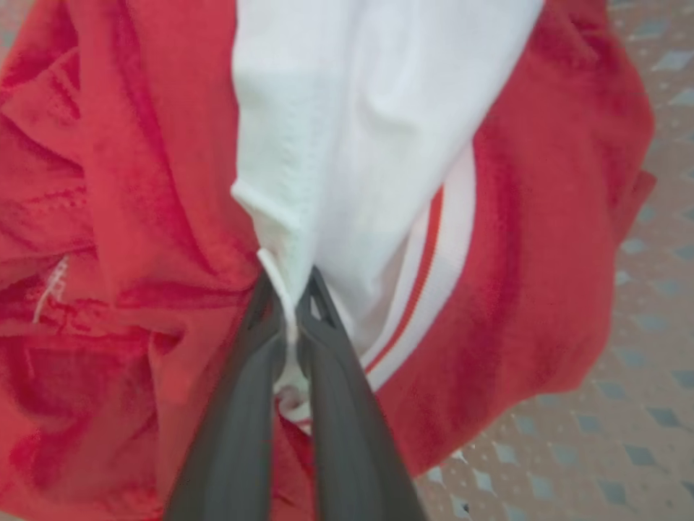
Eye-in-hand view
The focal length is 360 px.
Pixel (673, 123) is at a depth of 12 centimetres.
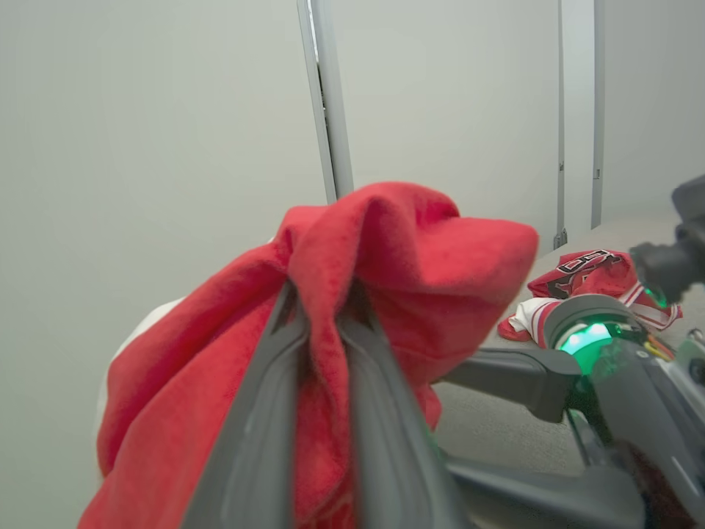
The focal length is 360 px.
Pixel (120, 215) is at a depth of 52 centimetres.
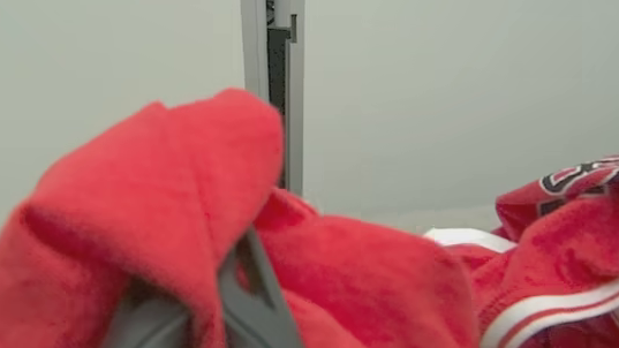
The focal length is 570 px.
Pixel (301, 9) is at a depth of 70 centimetres.
